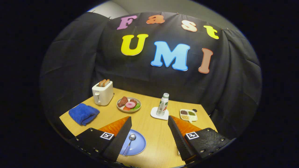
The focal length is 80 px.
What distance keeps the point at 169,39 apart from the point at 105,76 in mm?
939

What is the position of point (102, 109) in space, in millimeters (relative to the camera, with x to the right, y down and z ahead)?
(-407, 213, 523)

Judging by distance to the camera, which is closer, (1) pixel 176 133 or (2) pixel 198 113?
(1) pixel 176 133

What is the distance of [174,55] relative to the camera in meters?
0.654

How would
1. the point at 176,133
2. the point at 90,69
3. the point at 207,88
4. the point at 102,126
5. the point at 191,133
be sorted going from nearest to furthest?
the point at 191,133 < the point at 176,133 < the point at 102,126 < the point at 207,88 < the point at 90,69

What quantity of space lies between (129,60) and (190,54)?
63.8 cm

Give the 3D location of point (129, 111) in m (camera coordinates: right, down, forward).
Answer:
(-0.165, 0.212, 0.538)

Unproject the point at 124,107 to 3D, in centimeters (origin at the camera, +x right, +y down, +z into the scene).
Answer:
(-21.9, 19.2, 58.2)

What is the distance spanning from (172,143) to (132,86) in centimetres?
76.1

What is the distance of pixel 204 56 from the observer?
1.920 ft

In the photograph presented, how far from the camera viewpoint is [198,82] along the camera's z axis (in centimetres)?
69.6

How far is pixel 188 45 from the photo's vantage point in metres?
0.585

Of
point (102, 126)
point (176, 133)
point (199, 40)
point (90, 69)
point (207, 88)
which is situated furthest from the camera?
point (90, 69)

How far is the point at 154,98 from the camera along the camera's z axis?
87.0 centimetres

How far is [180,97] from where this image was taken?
2.637 feet

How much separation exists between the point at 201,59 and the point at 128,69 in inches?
30.98

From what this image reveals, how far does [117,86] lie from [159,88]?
54.2 cm

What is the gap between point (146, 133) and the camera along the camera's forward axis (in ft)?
1.218

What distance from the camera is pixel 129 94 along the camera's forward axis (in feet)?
2.865

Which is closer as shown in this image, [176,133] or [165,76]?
[176,133]

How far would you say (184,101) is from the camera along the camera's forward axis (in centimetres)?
80.8

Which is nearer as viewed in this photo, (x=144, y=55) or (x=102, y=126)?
(x=102, y=126)

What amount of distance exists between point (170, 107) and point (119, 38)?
3.531ft
